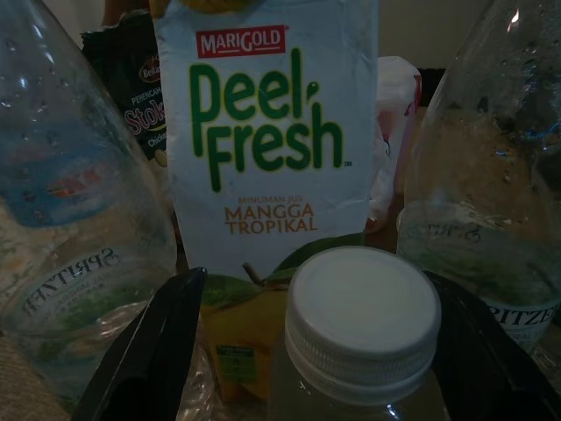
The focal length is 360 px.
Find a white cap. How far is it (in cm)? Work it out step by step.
Position in the image: (363, 313)
Edge pixels: (351, 402), (373, 249)
Apparent size = √((373 − 351)² + (402 − 249)²) = 155 px
Physical size ≈ 3.5 cm
Depth = focal length × physical size / apparent size = 360 × 3.5 / 155 = 8.1 cm
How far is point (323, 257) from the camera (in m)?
0.09
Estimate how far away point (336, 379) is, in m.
0.07
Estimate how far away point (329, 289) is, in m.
0.08
